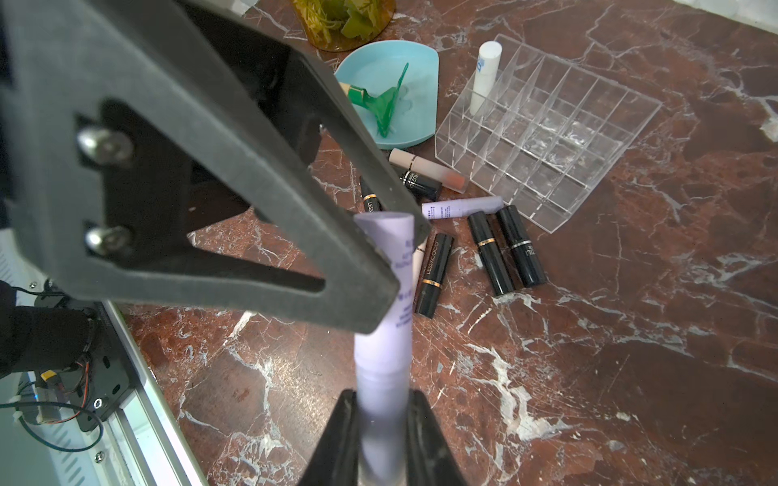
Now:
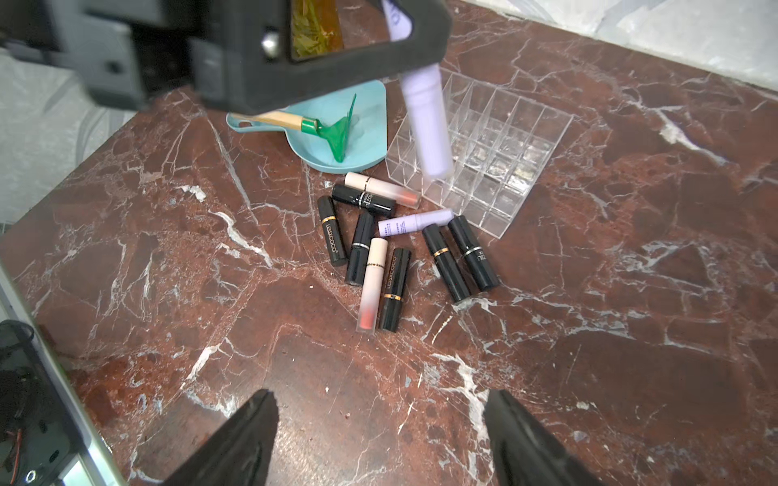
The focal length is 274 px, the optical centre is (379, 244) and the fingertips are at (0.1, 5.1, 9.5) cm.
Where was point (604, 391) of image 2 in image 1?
[649, 405]
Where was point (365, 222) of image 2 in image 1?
[408, 203]
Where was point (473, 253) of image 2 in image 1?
[521, 247]
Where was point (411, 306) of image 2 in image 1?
[449, 294]
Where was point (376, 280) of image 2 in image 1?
[415, 264]
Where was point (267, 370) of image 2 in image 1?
[303, 338]
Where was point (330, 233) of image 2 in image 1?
[371, 211]
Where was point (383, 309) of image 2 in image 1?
[421, 294]
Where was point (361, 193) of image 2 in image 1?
[406, 172]
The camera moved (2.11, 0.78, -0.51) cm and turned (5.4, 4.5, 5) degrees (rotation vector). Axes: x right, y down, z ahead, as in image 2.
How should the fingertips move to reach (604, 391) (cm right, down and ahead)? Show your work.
In image 1: (649, 405)
Lens distortion: small
With the camera's turn undone = (649, 405) rotated by (-5.4, -4.5, -5) degrees = (636, 405)
Disparity in x = 636 − 604 = 32 px
Pixels from centre = 636 − 379 = 257 px
Depth = (focal length × move right − pixels from centre × move ahead) / disparity = (274 × 2.11 − 257 × (-0.51)) / 32 = (578.14 − (-131.07)) / 32 = 709.21 / 32 = 22.2 cm
Right of the camera ≈ 18.3 cm
Down from the camera ≈ 11.1 cm
From the fingertips = (right, down, depth) − fingertips = (18.3, 11.1, 22.2) − (0.1, 5.1, 9.5) = (18.2, 6.0, 12.7) cm
Would closing now pinch that exact spot? no
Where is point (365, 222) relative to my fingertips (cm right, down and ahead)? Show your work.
In image 1: (408, 203)
Lens distortion: small
With the camera's turn undone = (408, 203) rotated by (-5.4, -4.5, -5) degrees = (384, 228)
Disparity in x = 384 − 365 = 19 px
Pixels from centre = 384 − 379 = 5 px
Depth = (focal length × move right − pixels from centre × move ahead) / disparity = (274 × 2.11 − 5 × (-0.51)) / 19 = (578.14 − (-2.55)) / 19 = 580.69 / 19 = 30.6 cm
Right of the camera ≈ -1.6 cm
Down from the camera ≈ -2.3 cm
From the fingertips = (right, down, depth) − fingertips = (-1.6, -2.3, 30.6) − (0.1, 5.1, 9.5) = (-1.7, -7.4, 21.1) cm
Would closing now pinch that exact spot? no
